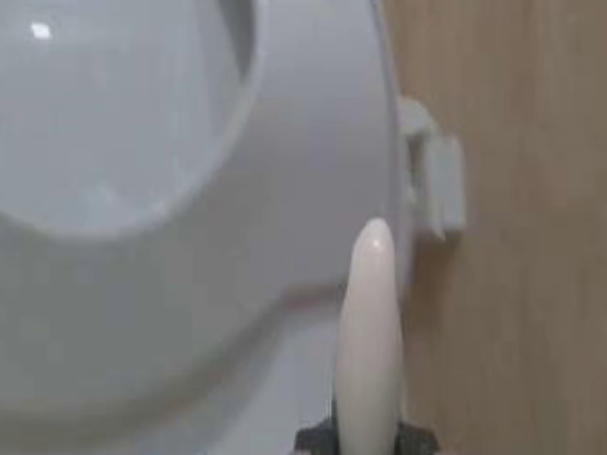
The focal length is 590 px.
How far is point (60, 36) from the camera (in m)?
0.359
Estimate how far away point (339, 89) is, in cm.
37.1
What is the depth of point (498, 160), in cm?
70.8
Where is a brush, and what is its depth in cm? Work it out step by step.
Pixel: (370, 355)
Opposite edges: (335, 365), (402, 365)
Size in the image = 402 - 335 = 67 px
Physical size: about 2.1 cm
Depth = focal length * physical size / size in the image = 590 * 2.1 / 67 = 18.5 cm
